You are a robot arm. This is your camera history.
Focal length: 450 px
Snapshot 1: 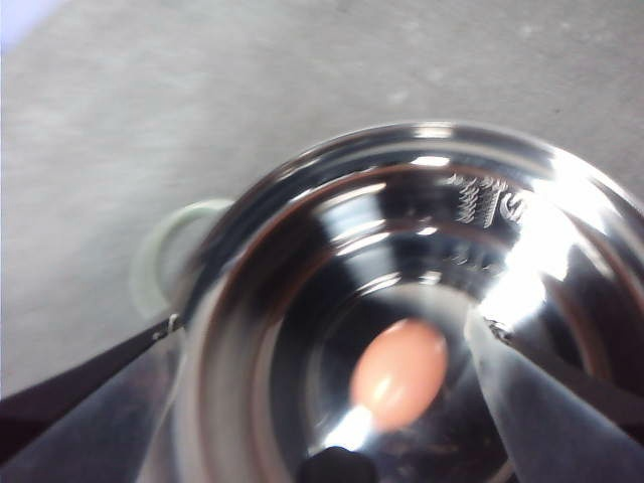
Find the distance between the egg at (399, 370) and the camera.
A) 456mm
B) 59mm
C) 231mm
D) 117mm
C) 231mm

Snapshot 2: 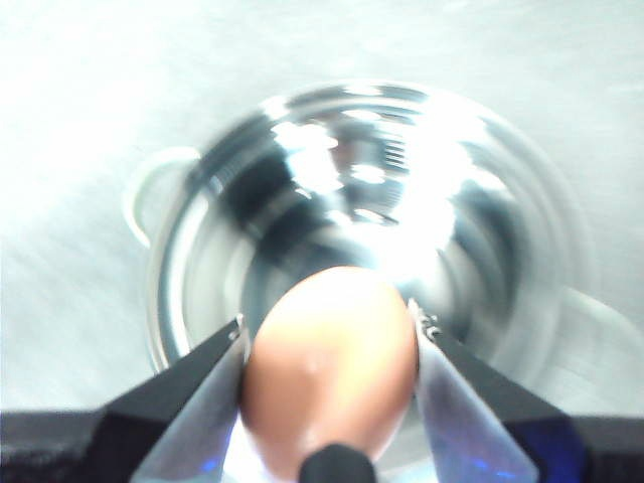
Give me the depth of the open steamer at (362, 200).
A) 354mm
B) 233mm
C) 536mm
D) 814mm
A) 354mm

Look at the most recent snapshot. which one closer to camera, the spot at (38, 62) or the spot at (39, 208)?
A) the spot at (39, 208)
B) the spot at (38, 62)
A) the spot at (39, 208)

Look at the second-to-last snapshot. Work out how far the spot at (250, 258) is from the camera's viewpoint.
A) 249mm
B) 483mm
A) 249mm

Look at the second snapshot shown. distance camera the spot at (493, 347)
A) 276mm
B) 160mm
A) 276mm

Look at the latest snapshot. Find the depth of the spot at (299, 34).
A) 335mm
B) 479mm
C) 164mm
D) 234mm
B) 479mm

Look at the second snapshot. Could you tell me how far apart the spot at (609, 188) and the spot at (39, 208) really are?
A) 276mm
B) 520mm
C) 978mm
B) 520mm

